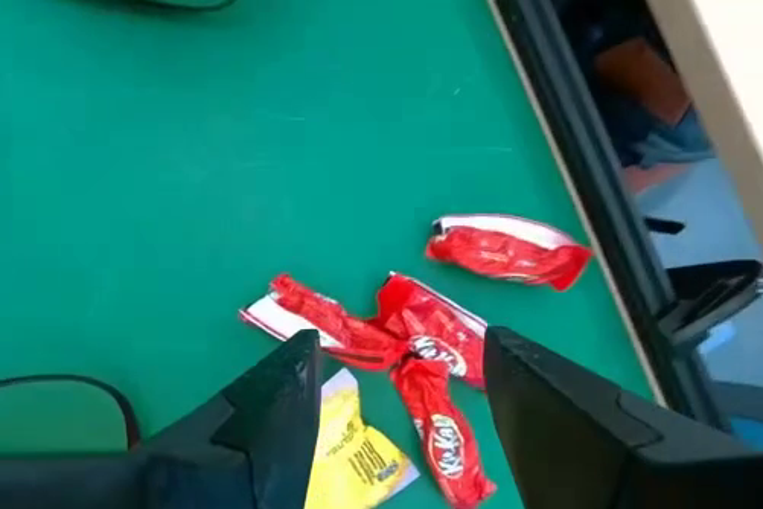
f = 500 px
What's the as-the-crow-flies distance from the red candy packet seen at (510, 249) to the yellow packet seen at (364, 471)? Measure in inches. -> 5.5 inches.
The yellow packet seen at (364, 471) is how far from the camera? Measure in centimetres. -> 24.7 centimetres.
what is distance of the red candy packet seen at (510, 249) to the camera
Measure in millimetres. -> 268 millimetres.
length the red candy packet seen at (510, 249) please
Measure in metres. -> 0.083 metres.
